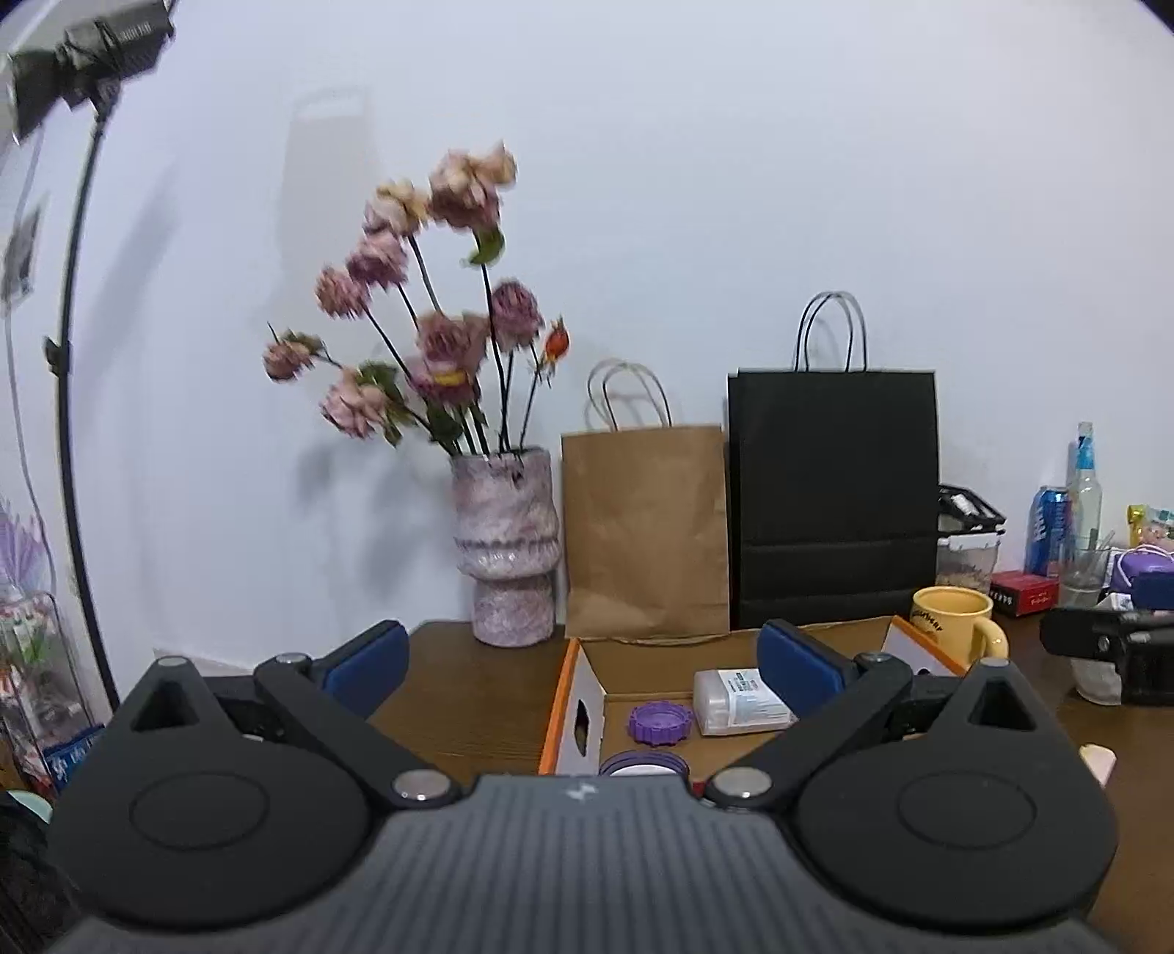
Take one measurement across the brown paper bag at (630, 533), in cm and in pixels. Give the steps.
True size ≈ 20.5 cm
Edge pixels: (565, 535), (726, 531)
Size in pixels = √((726 - 565)² + (535 - 531)²) = 161 px
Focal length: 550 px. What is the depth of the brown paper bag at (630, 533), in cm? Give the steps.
Distance from the camera = focal length · true size / size in pixels = 550 · 20.5 / 161 = 70.0 cm
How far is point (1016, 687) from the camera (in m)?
0.069
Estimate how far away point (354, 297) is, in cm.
57.3
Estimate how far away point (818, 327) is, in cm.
66.4
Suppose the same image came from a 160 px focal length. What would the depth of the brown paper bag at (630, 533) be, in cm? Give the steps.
Distance from the camera = focal length · true size / size in pixels = 160 · 20.5 / 161 = 20.4 cm
